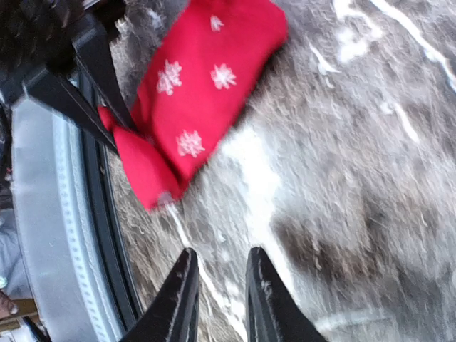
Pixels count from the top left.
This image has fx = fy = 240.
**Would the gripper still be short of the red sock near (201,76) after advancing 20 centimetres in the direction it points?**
nope

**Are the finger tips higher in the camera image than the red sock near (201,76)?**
nope

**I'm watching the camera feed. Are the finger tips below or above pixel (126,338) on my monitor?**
above

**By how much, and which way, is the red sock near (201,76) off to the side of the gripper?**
left by 12 millimetres

